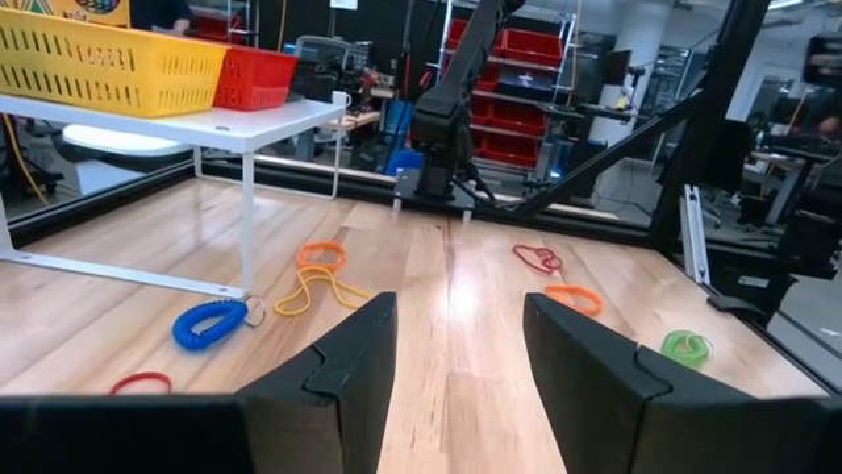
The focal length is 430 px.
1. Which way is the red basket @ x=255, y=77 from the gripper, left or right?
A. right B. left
B
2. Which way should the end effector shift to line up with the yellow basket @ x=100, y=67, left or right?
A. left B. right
A
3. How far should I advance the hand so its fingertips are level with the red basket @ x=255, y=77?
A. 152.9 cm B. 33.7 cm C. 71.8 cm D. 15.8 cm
B
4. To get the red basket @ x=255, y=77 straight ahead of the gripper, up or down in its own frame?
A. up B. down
A
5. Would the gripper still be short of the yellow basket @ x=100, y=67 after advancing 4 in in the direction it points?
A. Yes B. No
A
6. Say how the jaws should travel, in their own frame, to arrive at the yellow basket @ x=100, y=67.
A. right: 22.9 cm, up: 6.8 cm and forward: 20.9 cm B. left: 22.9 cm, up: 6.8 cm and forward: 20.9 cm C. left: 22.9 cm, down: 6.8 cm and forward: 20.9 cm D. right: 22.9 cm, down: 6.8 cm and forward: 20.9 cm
B
